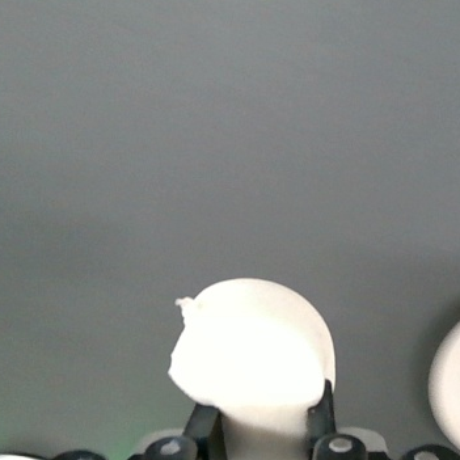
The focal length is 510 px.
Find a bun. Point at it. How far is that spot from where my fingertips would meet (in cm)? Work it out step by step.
Where the fingertips would meet: at (269, 430), depth ~ 16.4 cm
Bun: at (252, 358), depth ~ 14.2 cm
Forward = object depth - fingertip depth = 14.2 - 16.4 = -2.2 cm
Right of the fingertips ~ -0.3 cm
Down from the fingertips ~ -2.9 cm
Distance = sqrt(forward**2 + right**2 + down**2) = sqrt((-2.2)**2 + (-0.3)**2 + (-2.9)**2) = 3.7 cm
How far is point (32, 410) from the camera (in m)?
0.575
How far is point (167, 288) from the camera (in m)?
0.512
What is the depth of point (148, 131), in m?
0.467
